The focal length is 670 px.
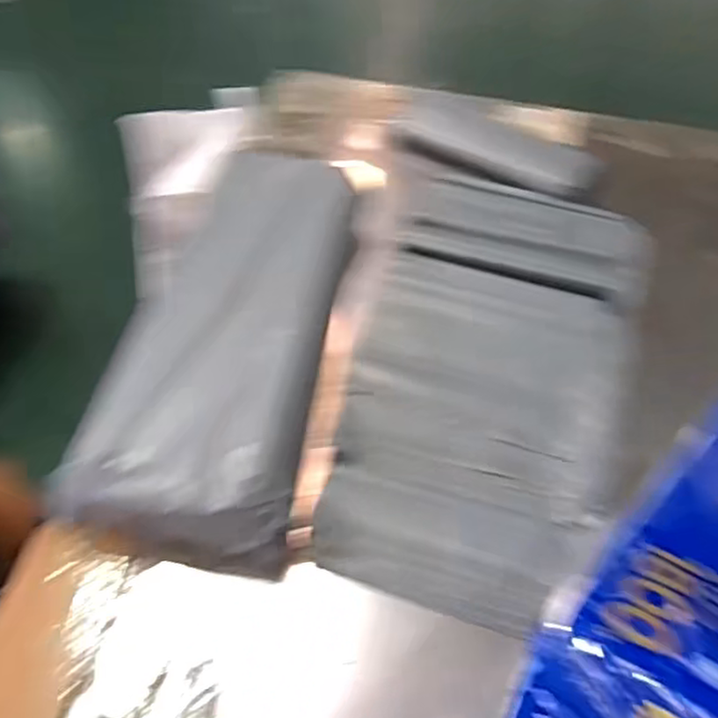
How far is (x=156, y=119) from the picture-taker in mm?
1384

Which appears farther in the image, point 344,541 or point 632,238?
point 632,238

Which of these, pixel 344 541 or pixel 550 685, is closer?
pixel 550 685

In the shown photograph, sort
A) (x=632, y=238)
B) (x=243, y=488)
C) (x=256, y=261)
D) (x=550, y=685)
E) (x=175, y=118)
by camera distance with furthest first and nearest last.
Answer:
(x=175, y=118) → (x=632, y=238) → (x=256, y=261) → (x=243, y=488) → (x=550, y=685)

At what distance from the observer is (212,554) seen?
73.6cm

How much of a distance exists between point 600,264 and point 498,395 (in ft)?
0.897

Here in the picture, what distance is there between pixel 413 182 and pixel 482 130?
0.194 metres

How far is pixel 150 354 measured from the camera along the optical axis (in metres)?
0.804

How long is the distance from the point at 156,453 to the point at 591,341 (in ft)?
2.044

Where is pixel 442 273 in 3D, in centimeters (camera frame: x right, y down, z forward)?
(14.0, -14.1, 108.2)

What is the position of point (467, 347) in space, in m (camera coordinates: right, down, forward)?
(0.172, -0.020, 1.023)

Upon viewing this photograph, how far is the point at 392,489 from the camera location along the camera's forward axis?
83.3 cm

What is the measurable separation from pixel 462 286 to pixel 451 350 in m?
0.112

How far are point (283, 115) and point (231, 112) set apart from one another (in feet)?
0.343

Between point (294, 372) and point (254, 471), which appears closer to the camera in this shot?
point (254, 471)

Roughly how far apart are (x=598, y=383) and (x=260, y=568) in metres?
0.525

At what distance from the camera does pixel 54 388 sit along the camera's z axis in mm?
2062

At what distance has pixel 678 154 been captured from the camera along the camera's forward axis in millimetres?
1482

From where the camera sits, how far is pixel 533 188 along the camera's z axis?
4.116 ft

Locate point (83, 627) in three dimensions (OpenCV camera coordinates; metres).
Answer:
(-0.292, 0.285, 0.752)

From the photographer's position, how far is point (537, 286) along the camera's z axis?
3.397 ft

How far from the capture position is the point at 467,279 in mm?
1071

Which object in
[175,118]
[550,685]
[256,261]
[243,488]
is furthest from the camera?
[175,118]
